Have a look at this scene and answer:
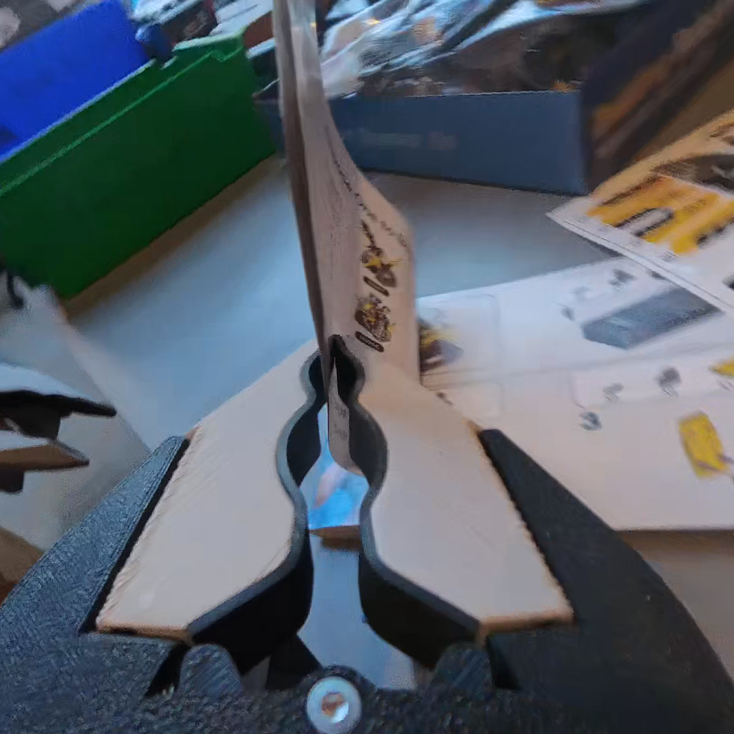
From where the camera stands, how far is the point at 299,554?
7.1 centimetres

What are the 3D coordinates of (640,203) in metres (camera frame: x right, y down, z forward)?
(0.132, -0.079, 0.254)

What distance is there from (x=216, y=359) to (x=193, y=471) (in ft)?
0.738

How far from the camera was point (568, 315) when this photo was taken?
22.1 cm

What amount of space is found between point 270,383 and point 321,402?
19 mm

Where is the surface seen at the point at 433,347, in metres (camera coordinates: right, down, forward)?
(0.030, -0.008, 0.236)

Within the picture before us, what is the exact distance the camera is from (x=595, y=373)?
196 mm

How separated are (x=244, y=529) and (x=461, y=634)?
1.35 inches

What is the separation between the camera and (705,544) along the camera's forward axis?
0.472 ft

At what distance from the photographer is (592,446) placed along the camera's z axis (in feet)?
0.571

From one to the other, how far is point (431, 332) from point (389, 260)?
0.245 ft

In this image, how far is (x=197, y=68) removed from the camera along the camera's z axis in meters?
0.439

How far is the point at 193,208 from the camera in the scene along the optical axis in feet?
1.627

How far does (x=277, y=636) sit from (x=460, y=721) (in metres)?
0.031

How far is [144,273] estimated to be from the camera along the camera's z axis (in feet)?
1.436

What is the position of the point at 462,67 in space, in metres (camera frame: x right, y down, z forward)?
(0.058, -0.188, 0.326)

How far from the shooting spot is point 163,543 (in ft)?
0.233

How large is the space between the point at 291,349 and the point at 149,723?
9.32 inches
